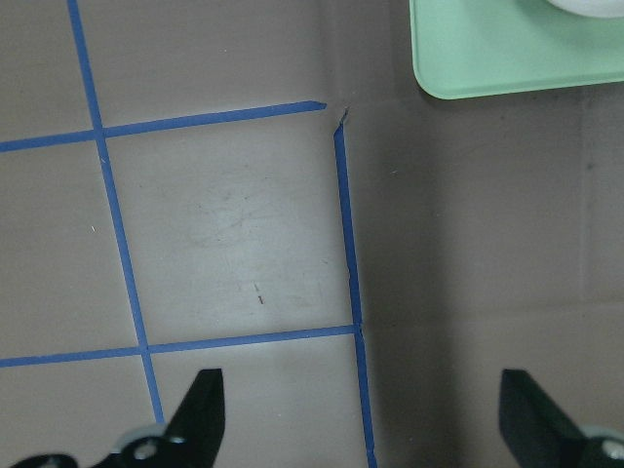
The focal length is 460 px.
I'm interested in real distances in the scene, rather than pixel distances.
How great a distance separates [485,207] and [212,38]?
315 mm

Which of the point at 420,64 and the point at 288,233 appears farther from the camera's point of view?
the point at 288,233

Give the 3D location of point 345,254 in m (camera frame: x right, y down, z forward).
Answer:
(0.027, 0.022, 0.478)

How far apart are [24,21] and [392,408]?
54.7 cm

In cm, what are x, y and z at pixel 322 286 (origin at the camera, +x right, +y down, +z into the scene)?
(0.2, 5.6, 48.6)

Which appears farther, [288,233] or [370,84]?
[288,233]

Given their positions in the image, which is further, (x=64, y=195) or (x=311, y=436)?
(x=311, y=436)

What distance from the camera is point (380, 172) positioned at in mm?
458

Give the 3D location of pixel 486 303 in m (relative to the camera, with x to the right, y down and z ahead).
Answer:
(0.177, 0.075, 0.487)

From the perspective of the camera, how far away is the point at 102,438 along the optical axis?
0.536m

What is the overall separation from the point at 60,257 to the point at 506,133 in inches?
18.82

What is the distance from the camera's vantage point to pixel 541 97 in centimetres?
43.8

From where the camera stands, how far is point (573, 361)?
50.0 cm

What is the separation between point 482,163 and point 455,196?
41 mm

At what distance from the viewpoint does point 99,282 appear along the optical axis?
1.612ft

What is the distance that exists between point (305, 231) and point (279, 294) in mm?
76

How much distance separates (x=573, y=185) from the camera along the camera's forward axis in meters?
0.457

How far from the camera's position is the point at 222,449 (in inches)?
21.02

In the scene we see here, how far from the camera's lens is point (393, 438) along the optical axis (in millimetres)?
526

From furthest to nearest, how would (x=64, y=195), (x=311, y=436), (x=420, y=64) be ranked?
(x=311, y=436) → (x=64, y=195) → (x=420, y=64)

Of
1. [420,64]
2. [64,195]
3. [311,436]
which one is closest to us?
[420,64]

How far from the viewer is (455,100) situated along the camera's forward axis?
1.448 ft

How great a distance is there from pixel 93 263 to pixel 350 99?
1.049 feet
